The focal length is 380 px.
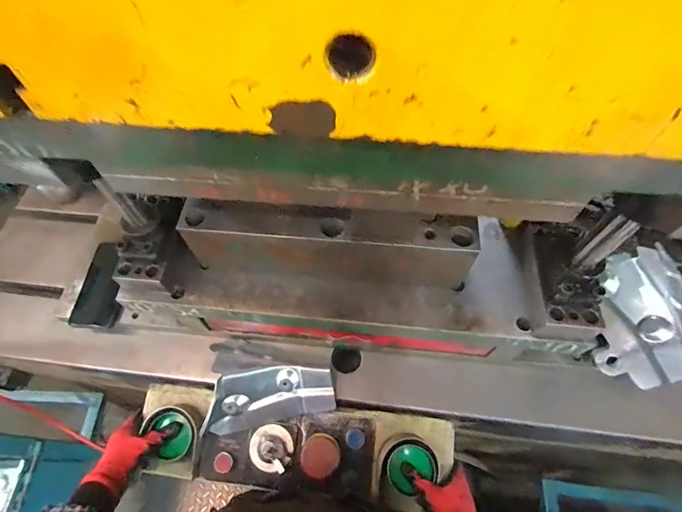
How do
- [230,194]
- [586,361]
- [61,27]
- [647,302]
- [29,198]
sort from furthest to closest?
[29,198], [586,361], [647,302], [230,194], [61,27]

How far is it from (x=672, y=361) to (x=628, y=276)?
124 millimetres

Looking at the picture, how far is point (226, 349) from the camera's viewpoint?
0.604m

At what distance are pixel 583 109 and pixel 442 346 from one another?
432 mm

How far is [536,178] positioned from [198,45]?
8.83 inches

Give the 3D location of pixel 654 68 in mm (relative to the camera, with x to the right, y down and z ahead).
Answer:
(138, -83, 176)

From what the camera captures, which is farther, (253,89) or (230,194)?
(230,194)

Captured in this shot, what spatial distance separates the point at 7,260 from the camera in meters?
0.706

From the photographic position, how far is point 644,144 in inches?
8.29

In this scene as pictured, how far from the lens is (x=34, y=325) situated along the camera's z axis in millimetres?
650

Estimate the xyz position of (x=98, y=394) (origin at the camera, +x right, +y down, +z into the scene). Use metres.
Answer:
(-0.662, 0.378, 1.005)

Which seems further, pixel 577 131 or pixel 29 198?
pixel 29 198

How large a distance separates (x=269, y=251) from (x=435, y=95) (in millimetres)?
391

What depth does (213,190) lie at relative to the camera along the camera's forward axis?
0.329m

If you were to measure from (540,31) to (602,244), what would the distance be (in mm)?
358

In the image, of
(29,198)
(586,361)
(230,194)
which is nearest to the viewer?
(230,194)

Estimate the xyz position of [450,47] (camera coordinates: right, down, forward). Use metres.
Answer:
(0.048, -0.093, 0.174)

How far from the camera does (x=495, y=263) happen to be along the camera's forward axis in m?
0.574

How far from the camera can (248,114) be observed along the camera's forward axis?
8.59 inches

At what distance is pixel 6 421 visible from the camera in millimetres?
1157

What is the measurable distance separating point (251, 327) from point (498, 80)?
52.1 cm

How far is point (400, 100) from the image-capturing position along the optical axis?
202 mm
